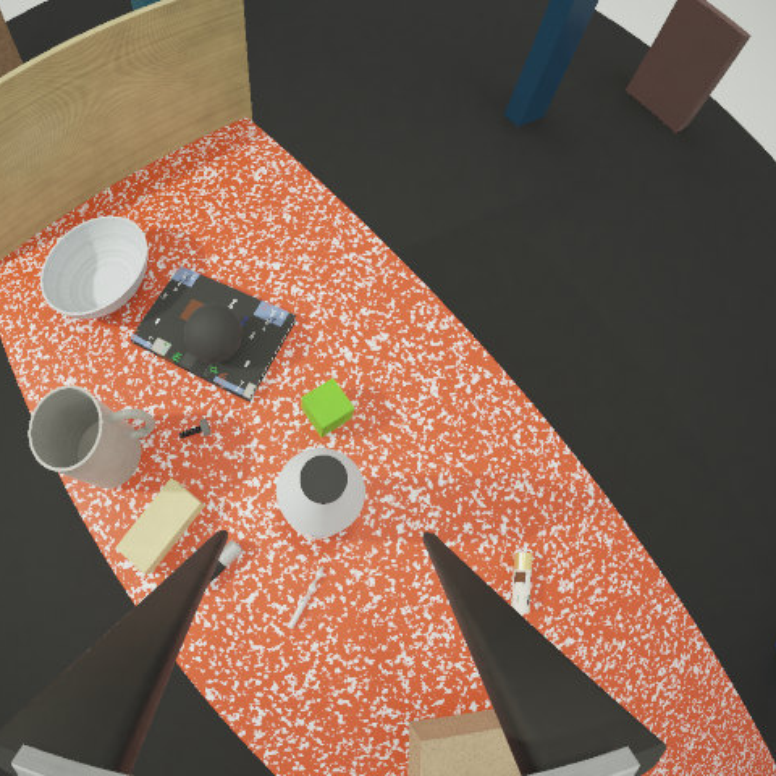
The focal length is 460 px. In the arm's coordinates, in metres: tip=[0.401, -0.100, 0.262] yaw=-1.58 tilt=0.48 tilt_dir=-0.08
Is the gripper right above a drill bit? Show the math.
Drill bit: at (304, 600)
Going straight down, the gripper lands at: (314, 544)
Offset right in the picture: about -0.010 m
Offset up in the picture: about -0.061 m
Picture right, in the arm's axes = (cos(yaw), sin(yaw)) = (cos(-1.58), sin(-1.58)) = (-0.009, -1.000)
Picture up, in the arm's axes = (-sin(yaw), cos(yaw)) = (1.000, -0.009)
Move = offset right * picture right + offset up * picture up = -0.010 * (-0.009, -1.000) + (-0.061) * (1.000, -0.009) = (-0.061, 0.011) m
Goal = tip + move = (0.401, -0.100) + (-0.061, 0.011) = (0.340, -0.089) m
Distance to move = sqrt((-0.061)^2 + 0.011^2) = 0.062 m
Lined up (within 0.02 m)? 0.062 >= 0.02, so no
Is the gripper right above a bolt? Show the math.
Bolt: at (194, 430)
Going straight down, the gripper lands at: (314, 544)
Offset right in the picture: about -0.136 m
Offset up in the picture: about 0.120 m
Picture right, in the arm's axes = (cos(yaw), sin(yaw)) = (cos(-1.58), sin(-1.58)) = (-0.009, -1.000)
Picture up, in the arm's axes = (-sin(yaw), cos(yaw)) = (1.000, -0.009)
Move = offset right * picture right + offset up * picture up = -0.136 * (-0.009, -1.000) + 0.120 * (1.000, -0.009) = (0.121, 0.135) m
Goal = tip + move = (0.401, -0.100) + (0.121, 0.135) = (0.522, 0.035) m
Distance to move = sqrt(0.121^2 + 0.135^2) = 0.181 m
Lined up (within 0.02 m)? 0.181 >= 0.02, so no
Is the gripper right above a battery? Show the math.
Battery: at (227, 558)
Going straight down, the gripper lands at: (314, 544)
Offset right in the picture: about -0.092 m
Offset up in the picture: about -0.018 m
Picture right, in the arm's axes = (cos(yaw), sin(yaw)) = (cos(-1.58), sin(-1.58)) = (-0.009, -1.000)
Picture up, in the arm's axes = (-sin(yaw), cos(yaw)) = (1.000, -0.009)
Move = offset right * picture right + offset up * picture up = -0.092 * (-0.009, -1.000) + (-0.018) * (1.000, -0.009) = (-0.017, 0.092) m
Goal = tip + move = (0.401, -0.100) + (-0.017, 0.092) = (0.384, -0.008) m
Distance to move = sqrt((-0.017)^2 + 0.092^2) = 0.094 m
Lined up (within 0.02 m)? 0.094 >= 0.02, so no
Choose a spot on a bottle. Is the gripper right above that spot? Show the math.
Bottle: at (320, 489)
Going straight down, the gripper lands at: (314, 544)
Offset right in the picture: about 0.001 m
Offset up in the picture: about 0.033 m
Picture right, in the arm's axes = (cos(yaw), sin(yaw)) = (cos(-1.58), sin(-1.58)) = (-0.009, -1.000)
Picture up, in the arm's axes = (-sin(yaw), cos(yaw)) = (1.000, -0.009)
Move = offset right * picture right + offset up * picture up = 0.001 * (-0.009, -1.000) + 0.033 * (1.000, -0.009) = (0.033, -0.001) m
Goal = tip + move = (0.401, -0.100) + (0.033, -0.001) = (0.434, -0.101) m
Distance to move = sqrt(0.033^2 + (-0.001)^2) = 0.033 m
Lined up (within 0.02 m)? 0.033 >= 0.02, so no
